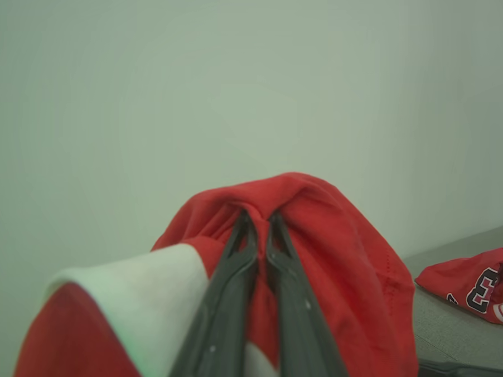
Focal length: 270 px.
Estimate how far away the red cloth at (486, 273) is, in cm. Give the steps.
Real size ≈ 12.8 cm
Edge pixels: (468, 310), (500, 248)
Size in pixels = sqrt((500 - 468)^2 + (310 - 248)^2) = 70 px
Distance = focal length * real size / size in pixels = 270 * 12.8 / 70 = 49.4 cm
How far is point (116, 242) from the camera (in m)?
0.522
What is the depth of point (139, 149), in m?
0.512
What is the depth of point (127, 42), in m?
0.470
